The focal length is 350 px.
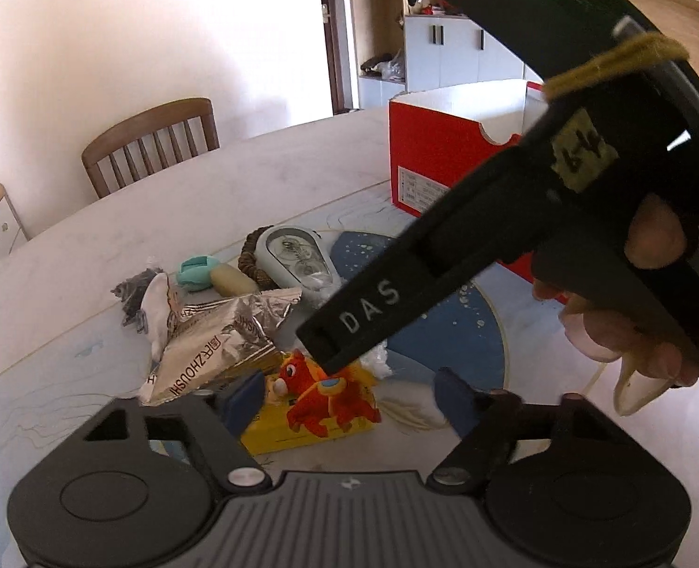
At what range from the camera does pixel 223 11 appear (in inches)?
32.64

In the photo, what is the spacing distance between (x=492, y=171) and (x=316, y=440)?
15.2 cm

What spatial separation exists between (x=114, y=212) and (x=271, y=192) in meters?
0.23

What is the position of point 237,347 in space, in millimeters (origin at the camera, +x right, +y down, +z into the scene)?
(-57, 32, 170)

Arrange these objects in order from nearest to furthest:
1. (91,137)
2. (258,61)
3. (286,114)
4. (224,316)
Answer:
(224,316) → (91,137) → (258,61) → (286,114)

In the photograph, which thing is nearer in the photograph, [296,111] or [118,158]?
[118,158]

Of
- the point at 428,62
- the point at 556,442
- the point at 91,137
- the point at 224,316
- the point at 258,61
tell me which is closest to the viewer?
the point at 556,442

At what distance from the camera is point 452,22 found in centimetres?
169.0

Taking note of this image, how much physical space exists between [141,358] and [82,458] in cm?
18.7

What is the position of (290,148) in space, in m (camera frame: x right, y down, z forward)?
(-0.085, -0.195, 0.473)

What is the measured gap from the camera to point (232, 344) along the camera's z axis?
17.1cm

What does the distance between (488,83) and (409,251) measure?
377 millimetres

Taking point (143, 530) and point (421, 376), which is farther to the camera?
point (421, 376)

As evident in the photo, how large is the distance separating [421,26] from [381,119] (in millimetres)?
2049

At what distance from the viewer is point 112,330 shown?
234 millimetres

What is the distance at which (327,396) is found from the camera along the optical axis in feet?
0.46

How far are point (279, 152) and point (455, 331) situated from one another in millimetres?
368

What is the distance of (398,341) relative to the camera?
214 millimetres

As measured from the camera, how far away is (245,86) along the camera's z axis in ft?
3.43

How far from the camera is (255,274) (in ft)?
0.82

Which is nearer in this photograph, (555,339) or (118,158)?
(555,339)

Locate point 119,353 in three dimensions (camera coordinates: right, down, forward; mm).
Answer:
(-172, 52, 217)

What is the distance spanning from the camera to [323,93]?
124.8cm
